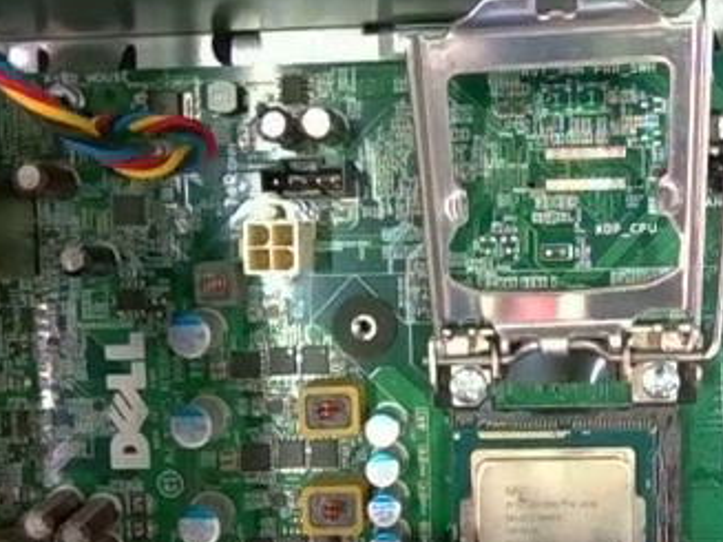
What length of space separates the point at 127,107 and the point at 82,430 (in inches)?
2.47

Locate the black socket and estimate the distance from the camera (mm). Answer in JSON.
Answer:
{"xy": [556, 421], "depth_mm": 160}

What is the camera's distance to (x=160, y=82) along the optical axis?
17.3cm

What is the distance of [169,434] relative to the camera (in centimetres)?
17.5

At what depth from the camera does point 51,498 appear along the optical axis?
17.3 cm

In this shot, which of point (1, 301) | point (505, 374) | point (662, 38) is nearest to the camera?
point (662, 38)

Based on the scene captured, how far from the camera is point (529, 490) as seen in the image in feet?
0.52

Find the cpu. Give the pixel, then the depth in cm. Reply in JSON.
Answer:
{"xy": [547, 523], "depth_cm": 15.6}

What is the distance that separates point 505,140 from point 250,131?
4.8 centimetres

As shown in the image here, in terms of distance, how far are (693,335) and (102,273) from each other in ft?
0.36

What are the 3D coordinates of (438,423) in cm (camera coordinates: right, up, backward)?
(1.5, -2.9, -16.6)

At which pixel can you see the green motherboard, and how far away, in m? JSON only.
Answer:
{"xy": [153, 492], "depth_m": 0.176}

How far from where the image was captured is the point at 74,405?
0.584 ft

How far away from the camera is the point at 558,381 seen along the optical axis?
158 millimetres

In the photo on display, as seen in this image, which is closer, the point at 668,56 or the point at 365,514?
the point at 668,56

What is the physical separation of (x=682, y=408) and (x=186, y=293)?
97 millimetres

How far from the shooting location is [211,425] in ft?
0.54

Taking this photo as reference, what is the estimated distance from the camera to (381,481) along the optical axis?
0.16 m

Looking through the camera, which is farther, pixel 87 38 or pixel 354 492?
pixel 87 38

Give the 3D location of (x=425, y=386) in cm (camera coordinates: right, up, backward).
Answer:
(1.2, -2.2, -16.6)
